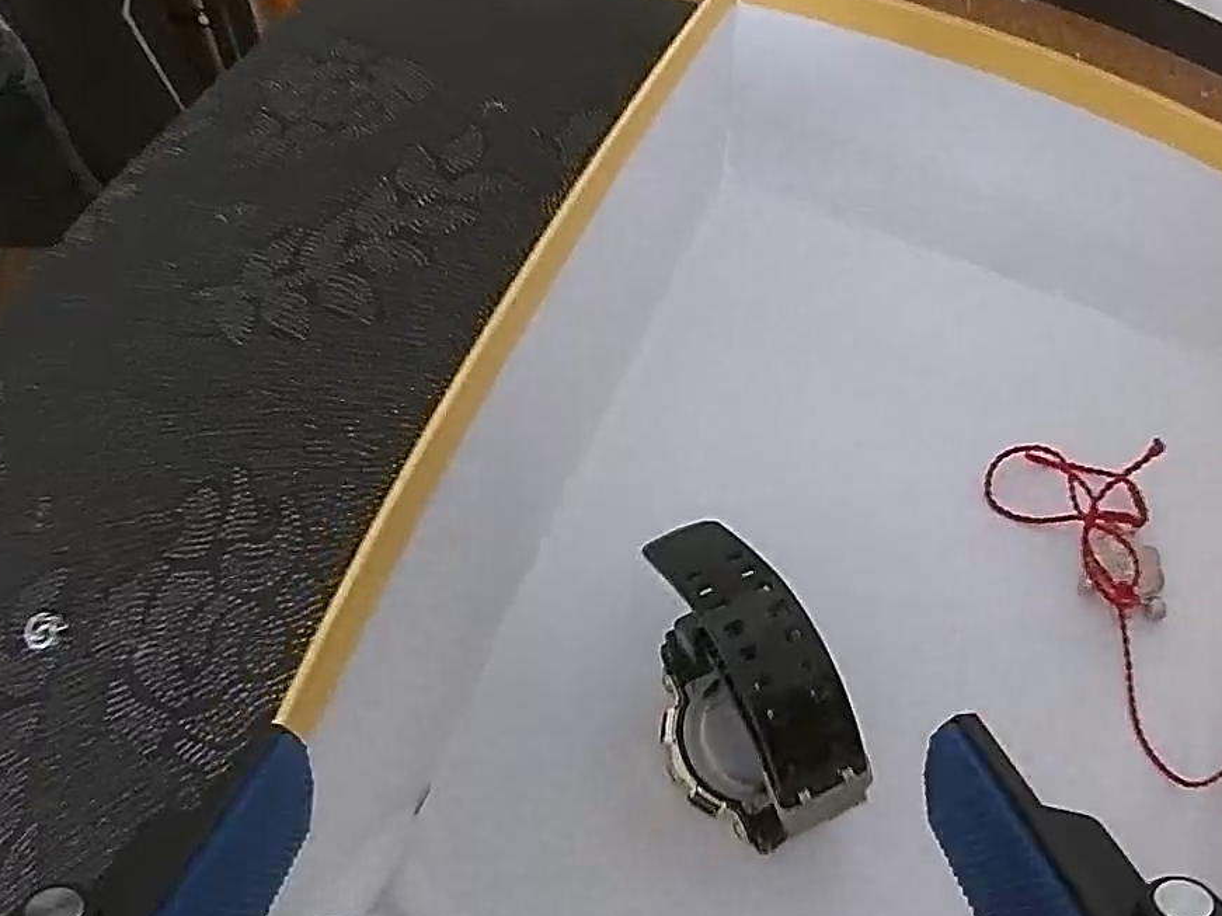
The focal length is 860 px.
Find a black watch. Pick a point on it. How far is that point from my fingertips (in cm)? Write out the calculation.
Where the fingertips would meet: pixel (607, 719), depth ≈ 13.1 cm
Black watch: pixel (755, 696), depth ≈ 18.0 cm
Forward = object depth − fingertip depth = 18.0 − 13.1 = 4.9 cm
Right of the fingertips ≈ 3.2 cm
Down from the fingertips ≈ 0.8 cm
Straight-line distance = √(forward² + right² + down²) = √(4.9² + 3.2² + 0.8²) = 5.9 cm
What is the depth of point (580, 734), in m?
0.235
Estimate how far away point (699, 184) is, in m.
0.295
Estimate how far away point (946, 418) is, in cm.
28.2
